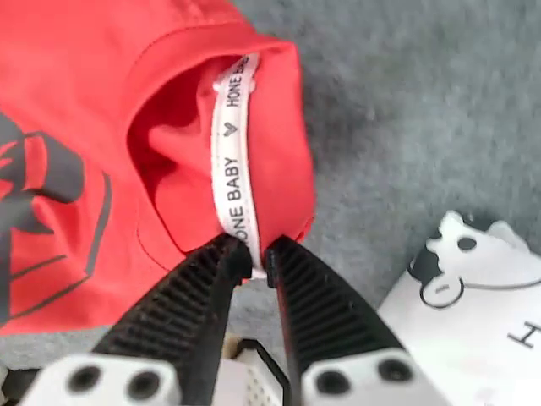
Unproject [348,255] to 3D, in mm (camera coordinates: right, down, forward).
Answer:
(54, 38, 250)

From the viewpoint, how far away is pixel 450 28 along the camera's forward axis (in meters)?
0.190

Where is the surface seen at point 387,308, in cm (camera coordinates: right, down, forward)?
(8.0, 7.3, 25.3)

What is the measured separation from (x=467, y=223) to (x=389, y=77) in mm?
98

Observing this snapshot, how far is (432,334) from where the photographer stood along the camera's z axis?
0.248 metres

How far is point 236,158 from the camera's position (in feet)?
0.411

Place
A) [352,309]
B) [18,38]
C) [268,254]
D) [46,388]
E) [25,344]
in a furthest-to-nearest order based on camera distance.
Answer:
[25,344]
[18,38]
[268,254]
[352,309]
[46,388]

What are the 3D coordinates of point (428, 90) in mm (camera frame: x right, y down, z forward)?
(86, -56, 203)

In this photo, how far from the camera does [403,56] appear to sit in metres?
0.197

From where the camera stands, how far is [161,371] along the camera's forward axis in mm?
75

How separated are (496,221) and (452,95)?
84 millimetres

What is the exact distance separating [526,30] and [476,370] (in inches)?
8.31

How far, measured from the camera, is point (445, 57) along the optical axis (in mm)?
196

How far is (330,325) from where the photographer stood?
3.61 inches

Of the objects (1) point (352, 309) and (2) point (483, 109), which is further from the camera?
(2) point (483, 109)

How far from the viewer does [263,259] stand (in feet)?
0.447

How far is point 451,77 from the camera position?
0.200m

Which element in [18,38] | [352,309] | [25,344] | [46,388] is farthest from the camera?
[25,344]

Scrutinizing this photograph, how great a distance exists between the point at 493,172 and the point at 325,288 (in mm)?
167

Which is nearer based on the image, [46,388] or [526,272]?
[46,388]

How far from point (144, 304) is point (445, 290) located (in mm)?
196

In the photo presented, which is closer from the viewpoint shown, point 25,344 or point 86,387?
point 86,387

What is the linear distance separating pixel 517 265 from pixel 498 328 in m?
0.049
